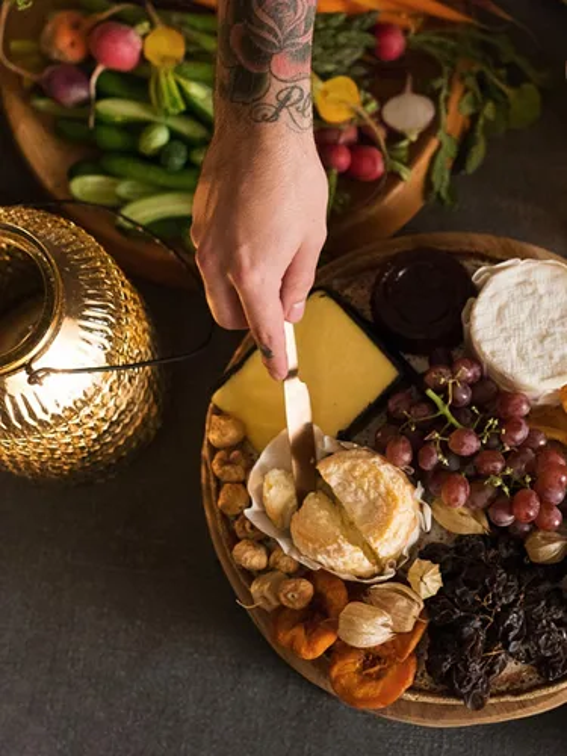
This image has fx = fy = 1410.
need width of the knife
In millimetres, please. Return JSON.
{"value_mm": 16}
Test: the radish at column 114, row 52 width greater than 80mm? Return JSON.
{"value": false}
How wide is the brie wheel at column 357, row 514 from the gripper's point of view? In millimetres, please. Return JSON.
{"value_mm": 80}
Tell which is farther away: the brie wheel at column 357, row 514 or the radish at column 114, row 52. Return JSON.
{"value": "radish"}
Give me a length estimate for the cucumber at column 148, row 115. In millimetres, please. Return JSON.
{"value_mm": 90}
